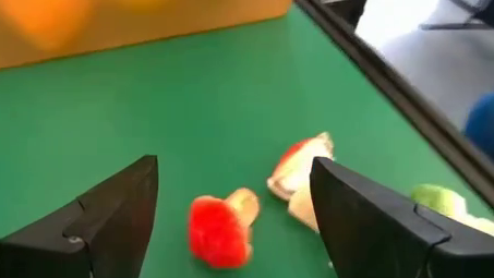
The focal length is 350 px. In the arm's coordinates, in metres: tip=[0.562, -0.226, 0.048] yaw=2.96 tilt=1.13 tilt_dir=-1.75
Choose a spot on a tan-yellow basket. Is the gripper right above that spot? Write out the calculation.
Tan-yellow basket: at (104, 9)
Going straight down, the gripper lands at: (232, 220)
Offset right in the picture ≈ -0.071 m
Offset up in the picture ≈ 0.124 m
Picture right, in the arm's axes = (cos(yaw), sin(yaw)) = (cos(2.96), sin(2.96)) = (-0.984, 0.181)
Picture up, in the arm's axes = (-sin(yaw), cos(yaw)) = (-0.181, -0.984)
Move = offset right * picture right + offset up * picture up = -0.071 * (-0.984, 0.181) + 0.124 * (-0.181, -0.984) = (0.047, -0.135) m
Target = tip + move = (0.562, -0.226) + (0.047, -0.135) = (0.609, -0.361) m
Length of the move = sqrt(0.047^2 + (-0.135)^2) = 0.143 m
Lined up (within 0.02 m)? 0.143 >= 0.02, so no
